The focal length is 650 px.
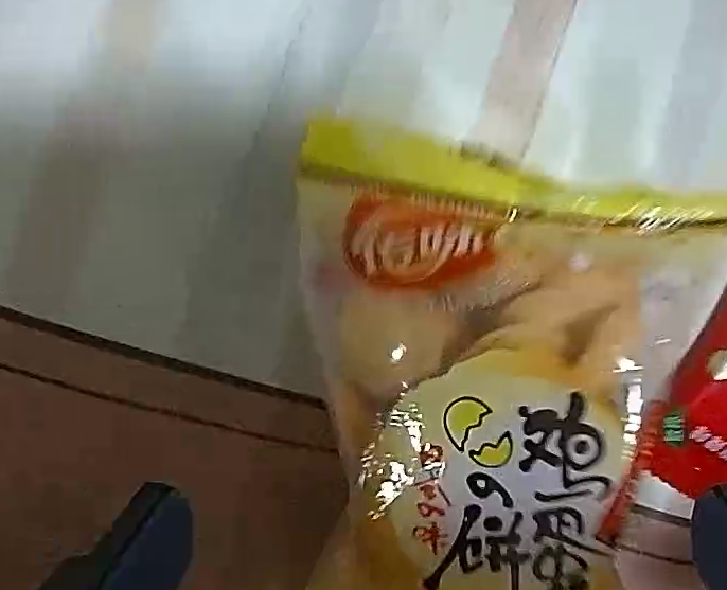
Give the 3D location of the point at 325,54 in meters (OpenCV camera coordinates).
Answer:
(-0.008, -0.048, 0.123)

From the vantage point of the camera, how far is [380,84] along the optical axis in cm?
12.4

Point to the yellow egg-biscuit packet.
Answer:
[481, 410]

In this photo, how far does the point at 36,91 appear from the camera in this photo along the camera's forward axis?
0.399 ft

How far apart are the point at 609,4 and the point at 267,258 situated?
93 mm

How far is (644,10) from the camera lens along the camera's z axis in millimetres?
128

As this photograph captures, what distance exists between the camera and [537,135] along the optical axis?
0.127m

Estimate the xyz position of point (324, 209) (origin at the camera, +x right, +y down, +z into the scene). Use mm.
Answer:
(-7, -16, 124)

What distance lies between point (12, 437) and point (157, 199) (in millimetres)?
66

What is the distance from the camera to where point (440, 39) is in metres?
0.125

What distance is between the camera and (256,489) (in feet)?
0.442

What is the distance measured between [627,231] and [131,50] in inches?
4.28

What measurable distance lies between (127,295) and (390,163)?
59mm

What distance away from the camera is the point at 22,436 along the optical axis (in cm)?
13.2

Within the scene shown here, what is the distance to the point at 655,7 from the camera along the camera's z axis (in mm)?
128
